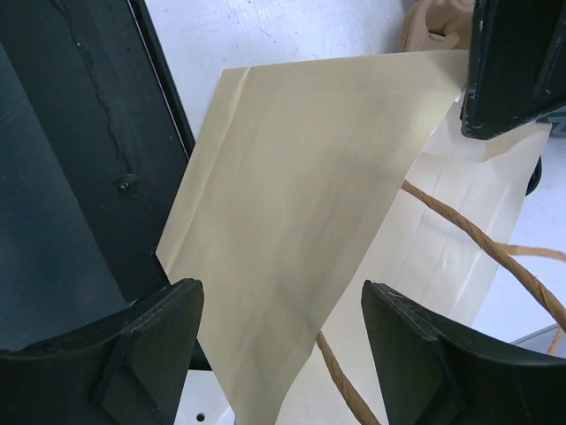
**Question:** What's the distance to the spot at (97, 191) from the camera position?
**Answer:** Approx. 40.0 centimetres.

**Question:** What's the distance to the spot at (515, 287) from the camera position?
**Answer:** Approx. 55.1 centimetres.

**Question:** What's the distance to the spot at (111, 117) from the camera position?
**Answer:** Approx. 38.3 centimetres.

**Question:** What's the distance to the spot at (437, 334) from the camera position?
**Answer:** Approx. 8.6 centimetres.

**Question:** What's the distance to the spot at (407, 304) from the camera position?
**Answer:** Approx. 11.1 centimetres.

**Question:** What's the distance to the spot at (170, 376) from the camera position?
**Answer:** Approx. 11.0 centimetres.

